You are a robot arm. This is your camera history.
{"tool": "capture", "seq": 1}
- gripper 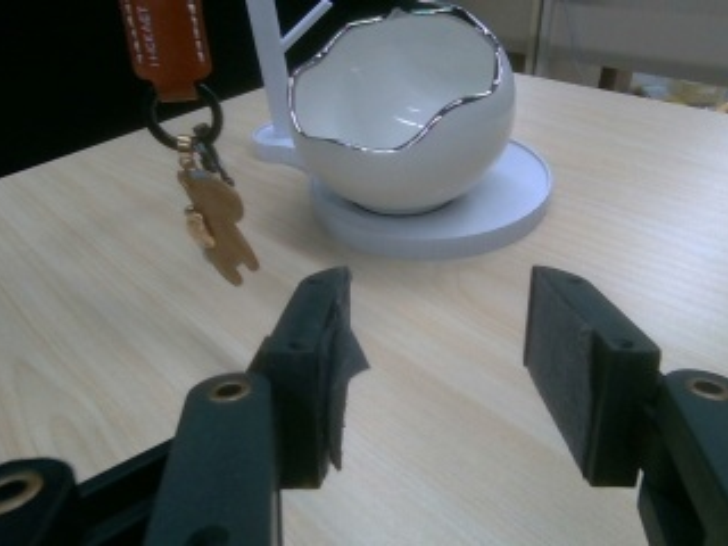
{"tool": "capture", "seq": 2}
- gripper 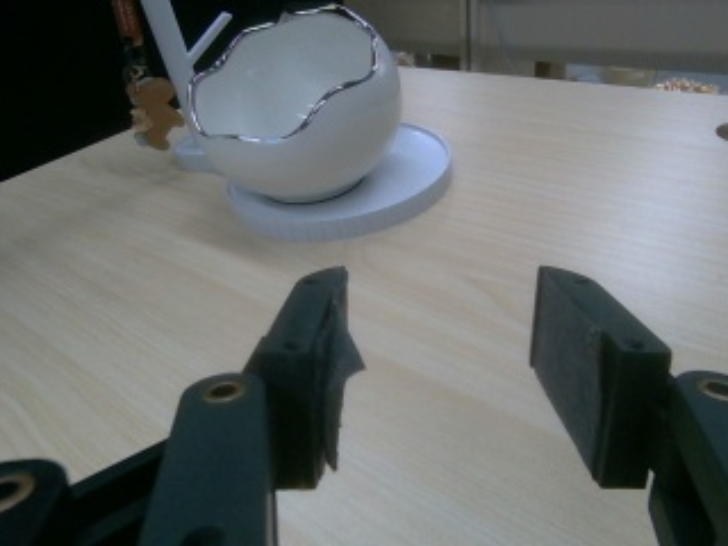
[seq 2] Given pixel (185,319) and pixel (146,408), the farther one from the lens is pixel (185,319).
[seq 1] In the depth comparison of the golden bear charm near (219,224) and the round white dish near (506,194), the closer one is the golden bear charm.
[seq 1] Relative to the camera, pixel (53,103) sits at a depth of 22.8 in.
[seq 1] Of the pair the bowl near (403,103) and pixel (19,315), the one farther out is the bowl near (403,103).
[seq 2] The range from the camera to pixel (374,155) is 12.2 in.
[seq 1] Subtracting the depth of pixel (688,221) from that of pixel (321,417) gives -8.8 in.
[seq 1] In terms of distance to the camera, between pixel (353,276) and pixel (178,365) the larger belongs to pixel (353,276).
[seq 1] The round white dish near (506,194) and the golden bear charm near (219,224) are 7.5 in apart.
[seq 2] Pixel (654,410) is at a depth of 2.8 in.
